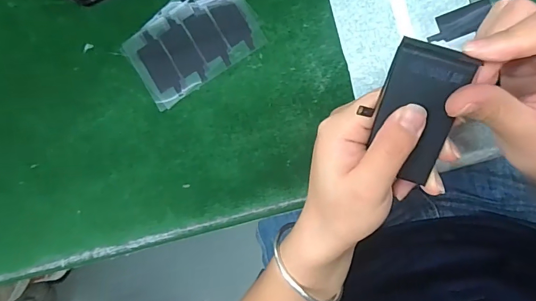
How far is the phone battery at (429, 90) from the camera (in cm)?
21.1
